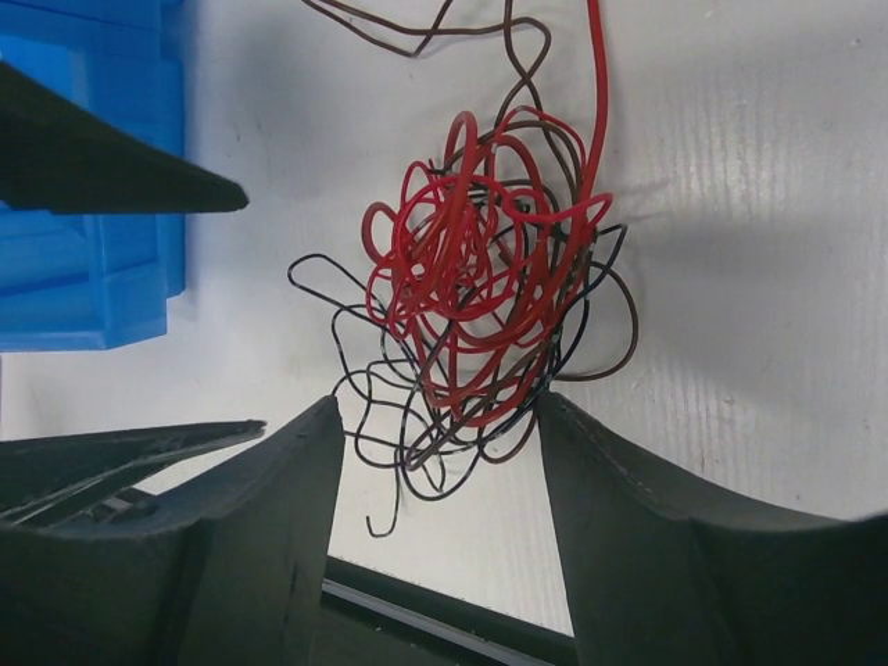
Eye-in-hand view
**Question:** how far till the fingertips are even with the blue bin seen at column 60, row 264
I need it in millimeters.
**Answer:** 161 mm.

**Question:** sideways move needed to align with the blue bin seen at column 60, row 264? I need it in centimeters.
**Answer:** Left by 23.3 cm.

